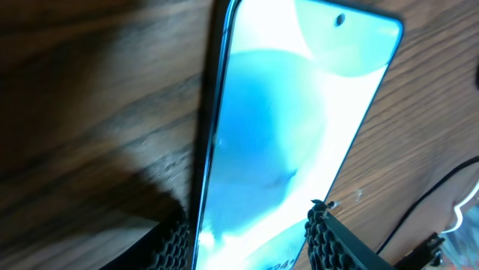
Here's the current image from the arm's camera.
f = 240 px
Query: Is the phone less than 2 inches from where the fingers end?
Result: no
